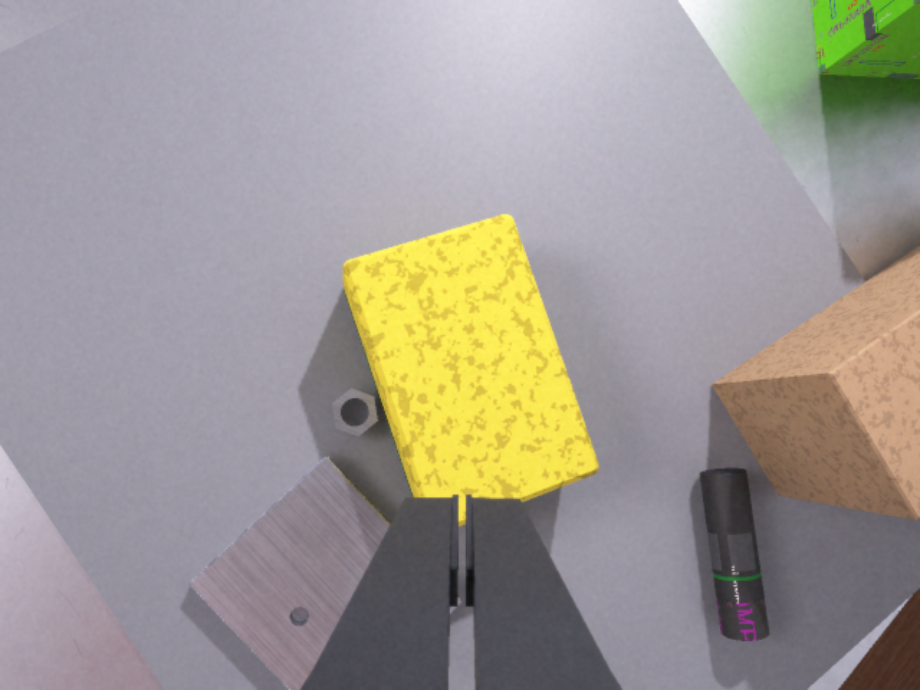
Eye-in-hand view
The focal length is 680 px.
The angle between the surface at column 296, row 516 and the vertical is 90 degrees.
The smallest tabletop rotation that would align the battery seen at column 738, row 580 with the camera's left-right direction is 84 degrees.
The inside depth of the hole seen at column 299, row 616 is 6mm.
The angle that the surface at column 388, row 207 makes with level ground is 0 degrees.
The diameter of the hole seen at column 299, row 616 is 7mm.
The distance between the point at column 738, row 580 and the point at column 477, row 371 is 136mm.
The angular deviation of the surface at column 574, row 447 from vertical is 90 degrees.
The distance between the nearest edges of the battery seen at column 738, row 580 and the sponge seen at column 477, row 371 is 55mm.
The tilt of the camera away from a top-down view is 11 degrees.
